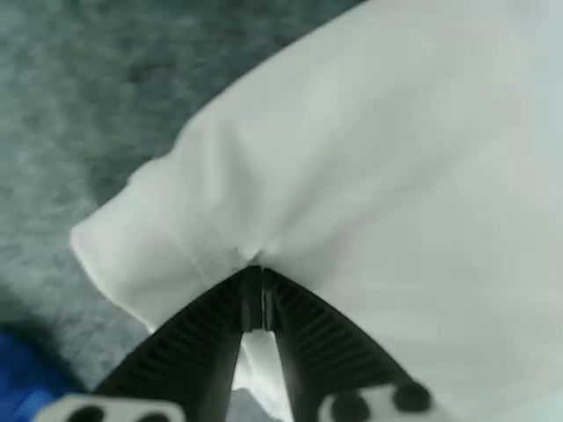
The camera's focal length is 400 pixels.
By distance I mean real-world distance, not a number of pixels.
point 281,133 to point 224,22 dist - 0.04 m
the white shirt at 377,168 camera range - 0.12 m
range to point 480,43 - 0.09 m
the white shirt at 377,168 to point 35,276 straight line - 0.10 m
point 224,22 camera distance - 0.08 m
distance between point 212,92 and point 78,388 - 0.11 m
point 281,133 farther than point 212,92 by - 0.03 m
